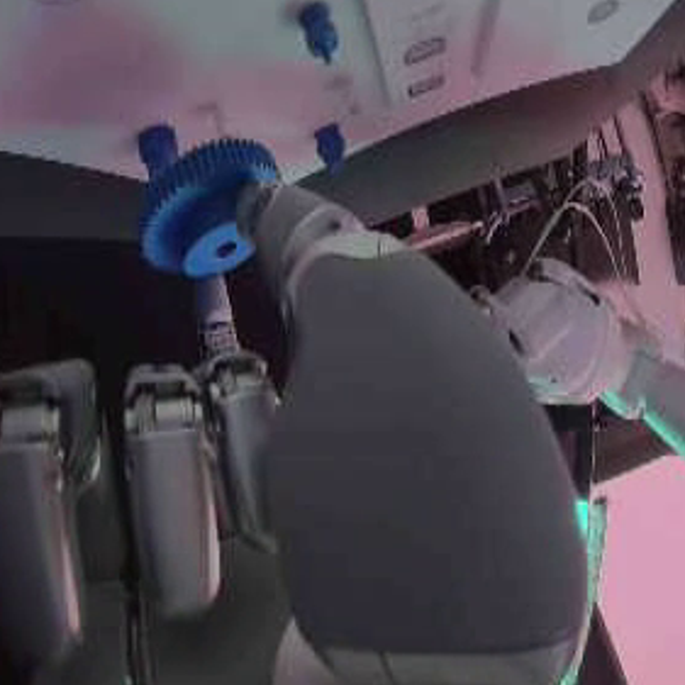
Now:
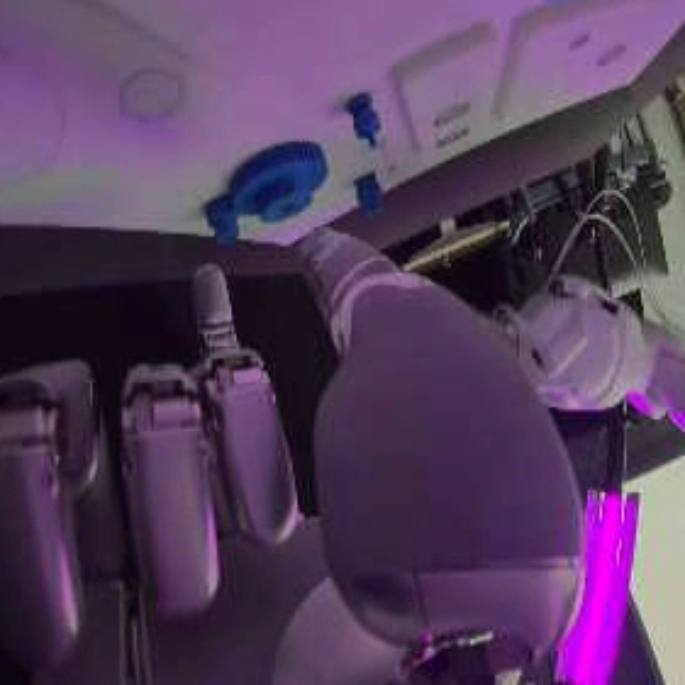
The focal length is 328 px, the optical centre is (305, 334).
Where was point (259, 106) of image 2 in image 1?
[192, 1]
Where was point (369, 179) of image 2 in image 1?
[331, 131]
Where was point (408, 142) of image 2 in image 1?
[374, 81]
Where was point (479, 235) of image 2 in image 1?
[451, 233]
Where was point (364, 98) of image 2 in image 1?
[320, 8]
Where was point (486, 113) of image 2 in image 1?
[464, 63]
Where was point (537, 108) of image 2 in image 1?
[520, 69]
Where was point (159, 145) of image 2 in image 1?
[74, 42]
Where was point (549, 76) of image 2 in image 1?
[536, 24]
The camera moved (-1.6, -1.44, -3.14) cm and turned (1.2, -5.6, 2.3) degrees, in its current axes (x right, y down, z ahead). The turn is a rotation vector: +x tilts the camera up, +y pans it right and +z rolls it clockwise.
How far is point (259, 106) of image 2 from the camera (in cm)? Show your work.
Same point in image 1: (192, 1)
Lens distortion: too large to triangulate
Estimated depth ≈ 13.0 cm
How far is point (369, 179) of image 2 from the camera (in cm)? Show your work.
Same point in image 1: (331, 131)
Lens distortion: too large to triangulate
Estimated depth ≈ 24.9 cm
